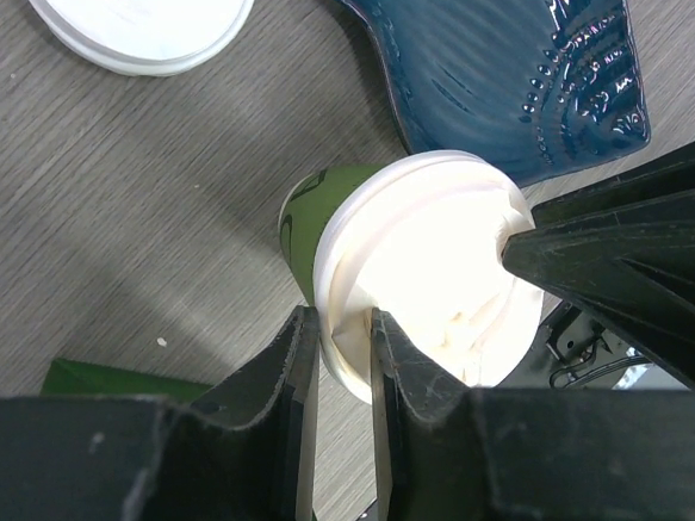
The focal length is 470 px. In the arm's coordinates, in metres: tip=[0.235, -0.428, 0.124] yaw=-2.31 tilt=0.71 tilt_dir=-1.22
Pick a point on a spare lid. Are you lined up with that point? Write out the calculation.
Spare lid: pixel (138, 14)
Spot straight below the gripper: (343, 318)
Gap right in the picture ≈ -0.051 m
Gap up in the picture ≈ 0.101 m
Picture right, in the arm's axes = (cos(yaw), sin(yaw)) = (cos(-2.31), sin(-2.31)) = (-0.674, -0.739)
Picture up, in the arm's axes = (-sin(yaw), cos(yaw)) = (0.739, -0.674)
Move = gap right × picture right + gap up × picture up = -0.051 × (-0.674, -0.739) + 0.101 × (0.739, -0.674) = (0.109, -0.030) m
Goal = tip + move = (0.235, -0.428) + (0.109, -0.030) = (0.344, -0.458) m
Distance to move = √(0.109² + (-0.030)²) = 0.113 m
Lined up (within 0.02 m)? 0.113 ≥ 0.02, so no
